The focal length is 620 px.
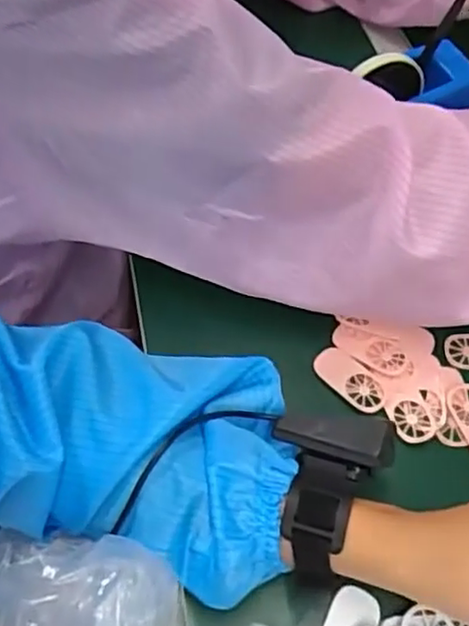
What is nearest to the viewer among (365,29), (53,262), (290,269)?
(290,269)

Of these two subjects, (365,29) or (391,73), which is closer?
(391,73)

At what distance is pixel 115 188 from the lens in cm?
42.6

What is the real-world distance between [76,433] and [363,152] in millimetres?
245

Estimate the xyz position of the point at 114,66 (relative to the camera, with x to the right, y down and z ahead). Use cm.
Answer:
(-6.9, -14.2, 34.8)

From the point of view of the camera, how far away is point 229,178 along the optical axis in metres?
0.393

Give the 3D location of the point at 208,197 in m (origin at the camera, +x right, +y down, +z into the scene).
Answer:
(-0.017, -0.077, 0.410)

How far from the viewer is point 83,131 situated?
1.285 feet

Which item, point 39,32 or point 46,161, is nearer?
point 39,32

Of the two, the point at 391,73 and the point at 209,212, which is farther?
the point at 391,73

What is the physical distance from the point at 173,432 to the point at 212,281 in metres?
0.137

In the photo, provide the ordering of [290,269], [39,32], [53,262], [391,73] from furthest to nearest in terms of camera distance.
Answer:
[53,262] → [391,73] → [290,269] → [39,32]

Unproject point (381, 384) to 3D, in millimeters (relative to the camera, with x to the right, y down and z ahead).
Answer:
(106, 51, 459)

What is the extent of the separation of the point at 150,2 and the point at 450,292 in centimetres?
25.9

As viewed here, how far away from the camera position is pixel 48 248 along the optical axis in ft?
1.782

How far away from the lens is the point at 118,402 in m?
0.388

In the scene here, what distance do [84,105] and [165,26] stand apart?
7.1cm

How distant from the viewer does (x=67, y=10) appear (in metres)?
0.322

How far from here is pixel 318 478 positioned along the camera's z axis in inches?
14.56

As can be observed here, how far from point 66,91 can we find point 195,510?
0.845 ft

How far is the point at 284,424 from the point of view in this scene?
0.396m

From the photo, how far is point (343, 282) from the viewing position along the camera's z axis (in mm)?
433
